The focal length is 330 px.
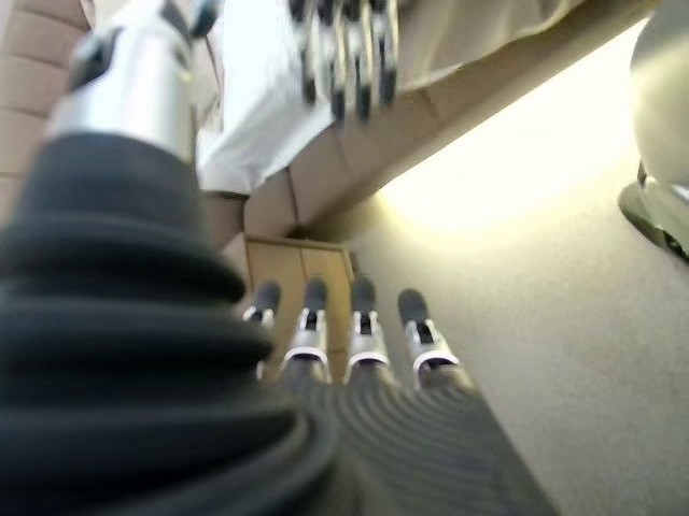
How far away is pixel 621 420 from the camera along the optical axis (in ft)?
1.726

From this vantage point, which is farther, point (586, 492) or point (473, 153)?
point (473, 153)

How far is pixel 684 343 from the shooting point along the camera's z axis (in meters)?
0.488

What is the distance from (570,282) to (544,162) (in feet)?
0.715

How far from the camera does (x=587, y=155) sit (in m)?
0.587

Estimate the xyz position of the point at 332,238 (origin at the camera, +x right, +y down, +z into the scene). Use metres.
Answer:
(0.030, -0.001, 0.940)

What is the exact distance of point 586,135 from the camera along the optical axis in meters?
0.590

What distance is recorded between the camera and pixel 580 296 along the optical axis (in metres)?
0.578

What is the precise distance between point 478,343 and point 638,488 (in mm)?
283

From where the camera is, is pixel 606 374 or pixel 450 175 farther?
pixel 450 175

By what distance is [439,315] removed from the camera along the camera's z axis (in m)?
0.730

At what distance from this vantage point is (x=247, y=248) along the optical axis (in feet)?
2.357

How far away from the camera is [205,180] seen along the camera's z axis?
91.9 centimetres

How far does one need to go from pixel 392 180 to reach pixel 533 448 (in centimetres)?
54.8

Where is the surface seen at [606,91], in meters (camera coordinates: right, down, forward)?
(0.473, -0.243, 0.572)

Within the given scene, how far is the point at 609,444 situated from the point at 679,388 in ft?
0.432

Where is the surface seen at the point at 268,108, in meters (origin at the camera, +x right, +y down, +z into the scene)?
(-0.112, -0.278, 0.720)

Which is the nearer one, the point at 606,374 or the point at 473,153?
the point at 606,374

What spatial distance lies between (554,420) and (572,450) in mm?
46

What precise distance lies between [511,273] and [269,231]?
561 millimetres

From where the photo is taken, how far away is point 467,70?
539 millimetres
